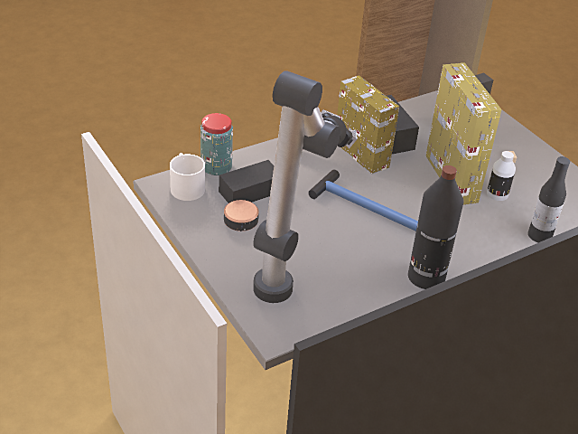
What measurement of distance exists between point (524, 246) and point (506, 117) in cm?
56.9

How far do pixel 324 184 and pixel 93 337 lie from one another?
3.888 feet

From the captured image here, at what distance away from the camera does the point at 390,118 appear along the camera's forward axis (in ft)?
7.482

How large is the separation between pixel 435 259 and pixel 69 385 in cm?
144.7

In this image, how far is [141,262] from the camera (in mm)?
2016

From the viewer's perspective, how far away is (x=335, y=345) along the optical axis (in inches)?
67.41

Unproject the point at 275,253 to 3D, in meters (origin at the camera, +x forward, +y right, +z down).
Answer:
(1.893, -0.028, 0.077)

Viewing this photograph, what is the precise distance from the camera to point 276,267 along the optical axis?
6.355ft

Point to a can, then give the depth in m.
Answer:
(241,215), 2.156 m

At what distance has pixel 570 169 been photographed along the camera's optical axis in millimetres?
2438

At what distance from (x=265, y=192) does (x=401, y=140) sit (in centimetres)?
42.5

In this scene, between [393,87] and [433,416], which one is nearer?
[433,416]

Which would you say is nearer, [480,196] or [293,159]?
[293,159]

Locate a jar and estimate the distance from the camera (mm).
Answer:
(217, 143), 2256 mm

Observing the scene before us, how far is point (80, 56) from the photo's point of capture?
4461 mm

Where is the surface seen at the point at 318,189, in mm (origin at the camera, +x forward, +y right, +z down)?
(2269, 74, -70)

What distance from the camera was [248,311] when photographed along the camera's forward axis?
1962mm

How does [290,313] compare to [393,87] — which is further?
[393,87]

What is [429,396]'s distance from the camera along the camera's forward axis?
2046mm
